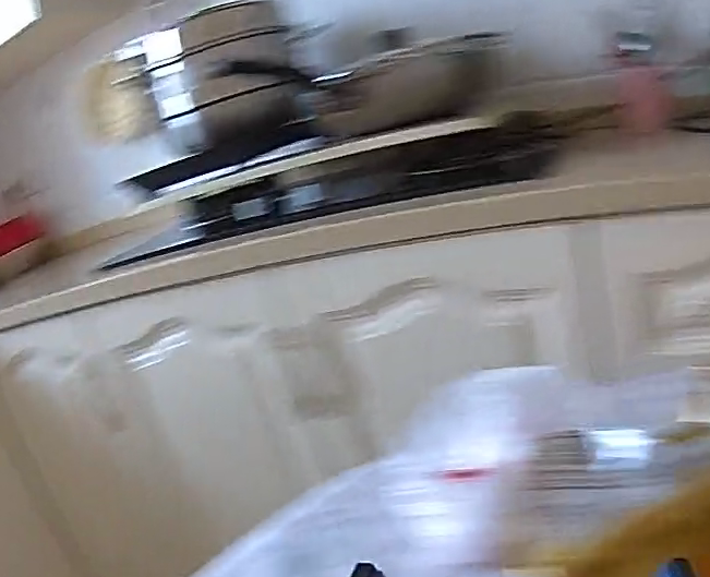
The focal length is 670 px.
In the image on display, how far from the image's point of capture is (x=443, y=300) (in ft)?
2.643

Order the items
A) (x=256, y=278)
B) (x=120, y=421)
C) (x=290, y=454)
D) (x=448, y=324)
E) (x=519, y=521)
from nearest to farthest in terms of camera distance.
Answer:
1. (x=519, y=521)
2. (x=448, y=324)
3. (x=256, y=278)
4. (x=290, y=454)
5. (x=120, y=421)

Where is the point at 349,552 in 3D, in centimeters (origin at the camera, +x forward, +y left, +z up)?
(34.0, 0.6, -13.8)

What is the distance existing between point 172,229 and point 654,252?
0.875m

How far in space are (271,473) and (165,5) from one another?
31.81 inches

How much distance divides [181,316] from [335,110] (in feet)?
1.210

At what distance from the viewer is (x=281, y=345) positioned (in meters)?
0.928

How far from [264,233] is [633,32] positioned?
2.289 ft

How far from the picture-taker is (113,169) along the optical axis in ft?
5.584

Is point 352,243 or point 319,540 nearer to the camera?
point 319,540

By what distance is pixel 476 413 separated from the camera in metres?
0.346

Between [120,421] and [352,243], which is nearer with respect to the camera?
[352,243]

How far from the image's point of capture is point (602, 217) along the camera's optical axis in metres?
0.691

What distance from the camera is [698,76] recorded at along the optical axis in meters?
1.065

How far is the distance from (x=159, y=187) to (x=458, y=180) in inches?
20.99

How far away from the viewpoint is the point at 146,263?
100.8cm

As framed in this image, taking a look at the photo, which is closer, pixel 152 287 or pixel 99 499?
pixel 152 287

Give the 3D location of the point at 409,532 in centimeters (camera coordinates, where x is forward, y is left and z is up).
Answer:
(34.1, -2.6, -12.9)

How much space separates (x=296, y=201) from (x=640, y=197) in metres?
0.491

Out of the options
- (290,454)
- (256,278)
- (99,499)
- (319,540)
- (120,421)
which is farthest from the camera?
(99,499)

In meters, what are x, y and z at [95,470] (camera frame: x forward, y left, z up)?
(1.232, 0.527, -0.328)

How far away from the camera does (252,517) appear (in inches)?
42.93

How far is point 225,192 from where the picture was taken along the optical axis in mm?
1154
